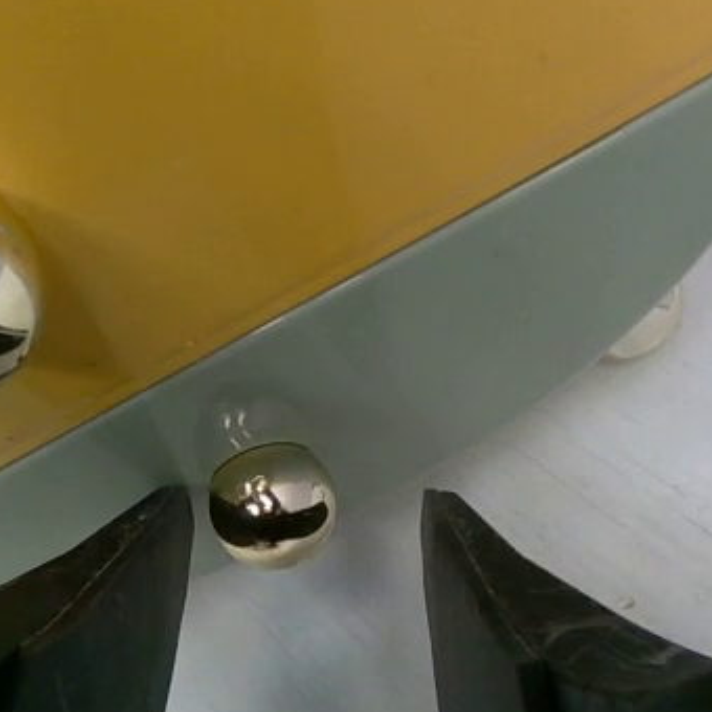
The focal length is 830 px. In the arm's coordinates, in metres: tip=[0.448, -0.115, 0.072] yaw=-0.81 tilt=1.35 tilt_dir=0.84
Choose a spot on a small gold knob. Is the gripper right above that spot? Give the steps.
Small gold knob: pixel (269, 503)
Spot straight below the gripper: (302, 509)
Error right in the image ≈ 0.001 m
Error up in the image ≈ -0.005 m
Image right, in the arm's axes = (cos(yaw), sin(yaw)) = (cos(-0.81), sin(-0.81)) = (0.689, -0.724)
Image up, in the arm's axes = (-sin(yaw), cos(yaw)) = (0.724, 0.689)
Move = error right × image right + error up × image up = 0.001 × (0.689, -0.724) + (-0.005) × (0.724, 0.689) = (-0.003, -0.004) m
Target = tip + move = (0.448, -0.115) + (-0.003, -0.004) = (0.445, -0.119) m
Length of the move = √((-0.003)² + (-0.004)²) = 0.005 m
Lined up (within 0.02 m)? 0.005 < 0.02, so yes
